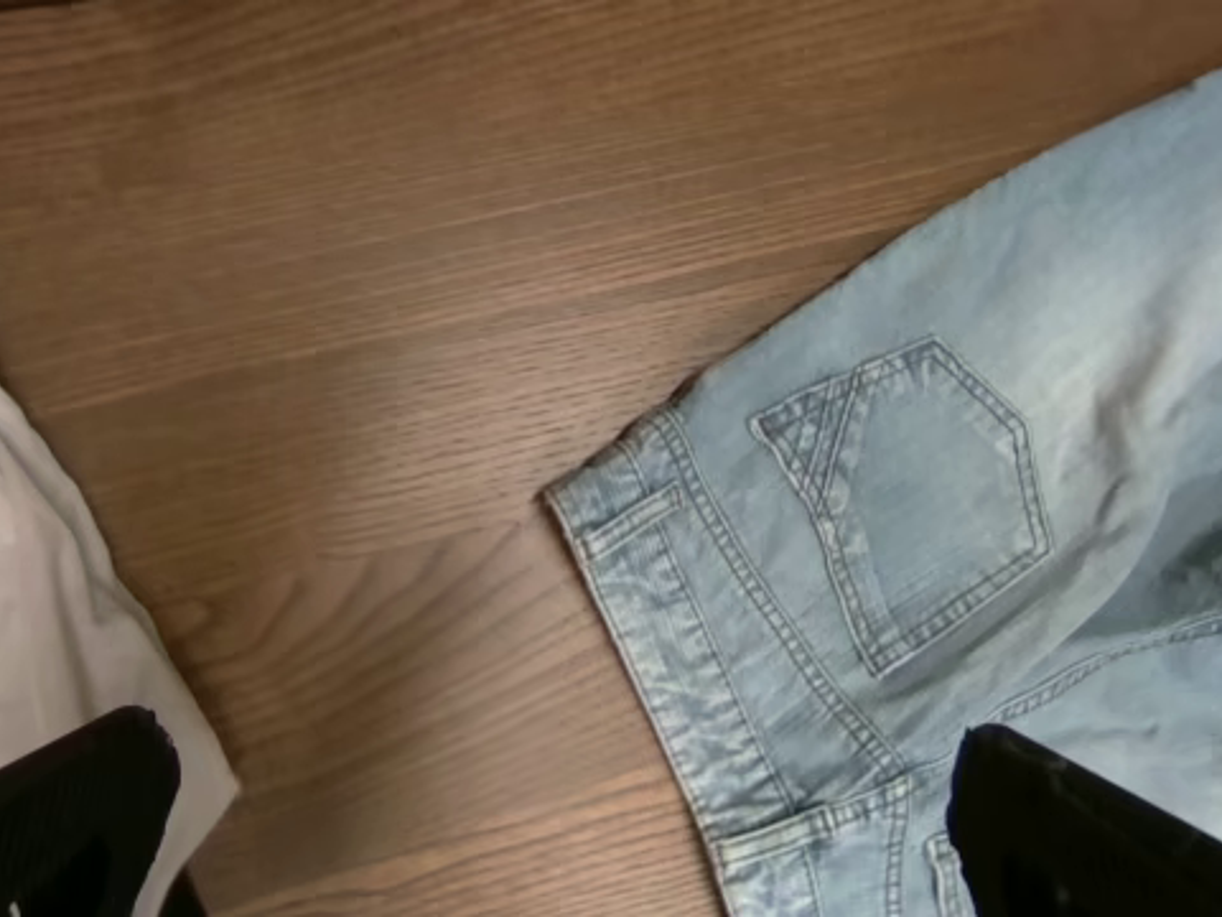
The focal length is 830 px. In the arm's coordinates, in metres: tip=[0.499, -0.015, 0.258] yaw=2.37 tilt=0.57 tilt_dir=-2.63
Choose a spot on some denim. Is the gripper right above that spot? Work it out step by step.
Denim: pixel (958, 518)
Where the gripper would land: (447, 589)
Error right in the picture ≈ 0.243 m
Error up in the picture ≈ 0.034 m
Picture right, in the arm's axes = (cos(yaw), sin(yaw)) = (cos(2.37), sin(2.37)) = (-0.717, 0.697)
Picture up, in the arm's axes = (-sin(yaw), cos(yaw)) = (-0.697, -0.717)
Move = error right × picture right + error up × picture up = 0.243 × (-0.717, 0.697) + 0.034 × (-0.697, -0.717) = (-0.198, 0.145) m
Target = tip + move = (0.499, -0.015) + (-0.198, 0.145) = (0.301, 0.130) m
Length of the move = √((-0.198)² + 0.145²) = 0.245 m
Lined up (within 0.02 m)? 0.245 ≥ 0.02, so no
